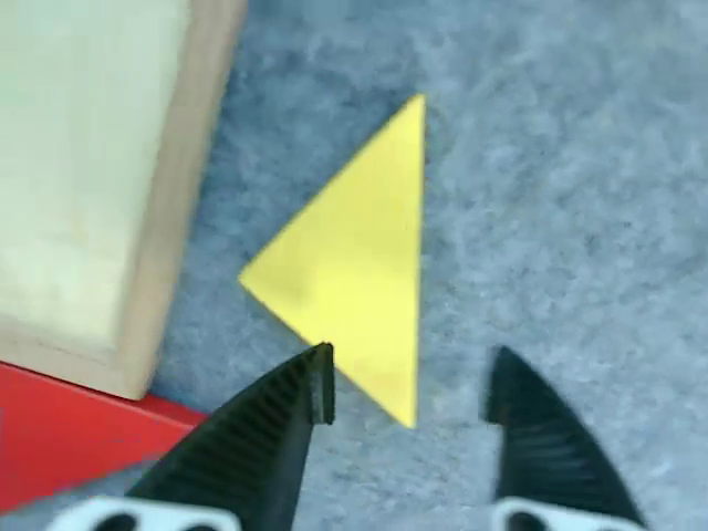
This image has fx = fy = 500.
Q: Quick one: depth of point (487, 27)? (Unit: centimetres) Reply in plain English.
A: Point (487, 27) is at a depth of 12 cm.
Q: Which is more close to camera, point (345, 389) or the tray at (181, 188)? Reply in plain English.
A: Between the tray at (181, 188) and point (345, 389), the nearer to the camera turns out to be the tray at (181, 188).
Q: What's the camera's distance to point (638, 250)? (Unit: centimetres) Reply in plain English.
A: The scene depth at point (638, 250) is 14 cm.
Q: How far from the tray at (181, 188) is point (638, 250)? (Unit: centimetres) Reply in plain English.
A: Measured in 3D, the distance from point (638, 250) to the tray at (181, 188) is 13 cm.
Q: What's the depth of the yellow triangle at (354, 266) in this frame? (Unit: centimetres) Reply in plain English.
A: From the lens, the yellow triangle at (354, 266) is about 14 cm away.
